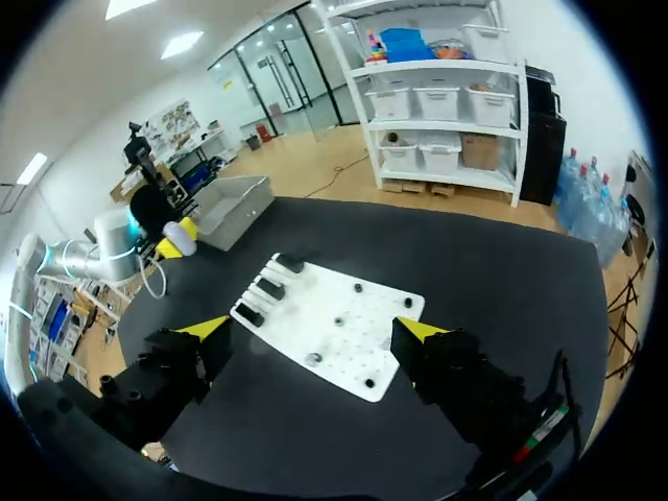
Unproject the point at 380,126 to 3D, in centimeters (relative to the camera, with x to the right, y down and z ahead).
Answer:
(41.7, -81.5, 134.9)

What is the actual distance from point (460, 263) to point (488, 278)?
0.177 ft

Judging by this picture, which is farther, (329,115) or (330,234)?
(329,115)

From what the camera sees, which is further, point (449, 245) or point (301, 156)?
point (301, 156)

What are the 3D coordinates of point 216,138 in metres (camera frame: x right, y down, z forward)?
(-2.319, -2.351, 4.136)

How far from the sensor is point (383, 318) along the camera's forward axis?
28.1 cm

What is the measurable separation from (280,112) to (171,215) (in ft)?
14.364

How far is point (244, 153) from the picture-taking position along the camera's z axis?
418.4 centimetres

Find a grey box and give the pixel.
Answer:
(235,204)

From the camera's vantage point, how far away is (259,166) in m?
3.216

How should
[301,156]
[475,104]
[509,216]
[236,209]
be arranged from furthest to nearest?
[301,156] > [509,216] > [475,104] > [236,209]

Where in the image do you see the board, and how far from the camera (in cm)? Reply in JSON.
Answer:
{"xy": [334, 324], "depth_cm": 30.1}

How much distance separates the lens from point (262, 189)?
22.88 inches

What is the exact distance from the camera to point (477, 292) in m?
0.252

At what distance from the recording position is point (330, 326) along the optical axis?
300 mm

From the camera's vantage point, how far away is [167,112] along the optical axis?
3038 mm

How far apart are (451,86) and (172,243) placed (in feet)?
5.199

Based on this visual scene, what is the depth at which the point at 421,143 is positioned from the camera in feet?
4.378

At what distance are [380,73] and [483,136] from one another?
979 millimetres
